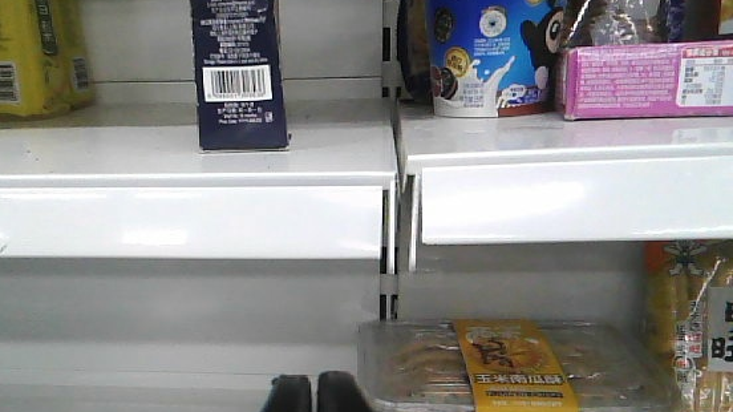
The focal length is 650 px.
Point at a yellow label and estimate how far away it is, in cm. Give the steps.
Position in the image: (525, 399)
Endpoints: (476, 407), (575, 397)
Size in the image = sqrt((575 - 476)^2 + (407 - 397)^2) = 100 px
Actual size: about 7.2 cm
Distance from the camera = focal length * actual size / size in the image = 650 * 7.2 / 100 = 46.8 cm
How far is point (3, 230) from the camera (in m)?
0.271
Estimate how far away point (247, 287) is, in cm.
64.5
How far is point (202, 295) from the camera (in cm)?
65.4
